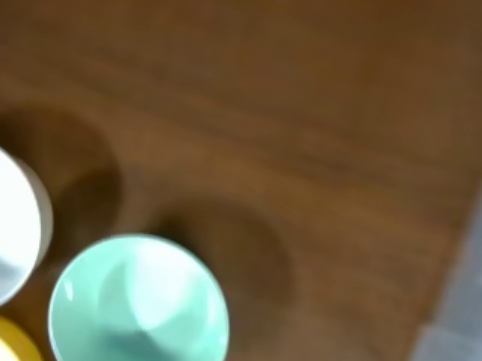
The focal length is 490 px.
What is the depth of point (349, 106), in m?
0.347
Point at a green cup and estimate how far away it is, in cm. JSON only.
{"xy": [139, 311], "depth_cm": 36.7}
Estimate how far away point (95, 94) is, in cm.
35.5
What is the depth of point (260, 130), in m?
0.352
